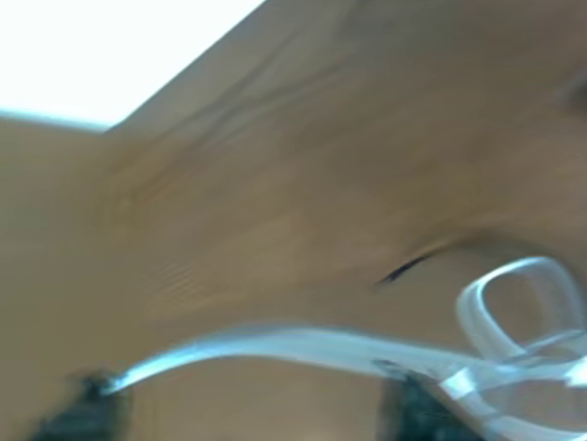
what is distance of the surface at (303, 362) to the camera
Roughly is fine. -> 61 centimetres
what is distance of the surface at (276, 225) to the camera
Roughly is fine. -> 64 centimetres
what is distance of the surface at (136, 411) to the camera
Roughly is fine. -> 83 centimetres
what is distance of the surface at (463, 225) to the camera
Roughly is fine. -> 48 centimetres
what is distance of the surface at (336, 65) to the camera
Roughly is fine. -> 58 centimetres
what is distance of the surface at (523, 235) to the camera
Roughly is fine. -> 45 centimetres
